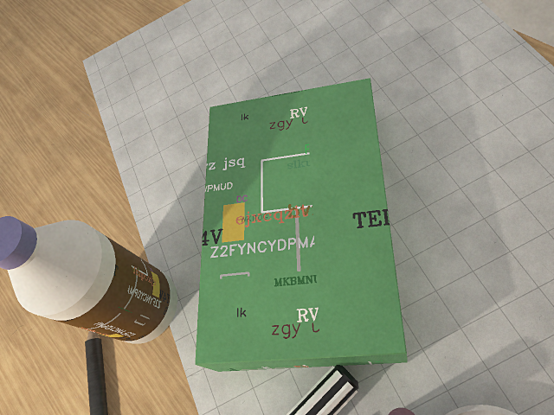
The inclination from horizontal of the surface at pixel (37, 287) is 58 deg.
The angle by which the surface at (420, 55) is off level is 0 deg.
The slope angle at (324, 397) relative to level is 8 deg.
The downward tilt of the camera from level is 61 deg.
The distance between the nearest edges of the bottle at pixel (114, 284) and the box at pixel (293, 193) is 0.04 m.
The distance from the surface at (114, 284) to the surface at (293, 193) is 0.15 m.
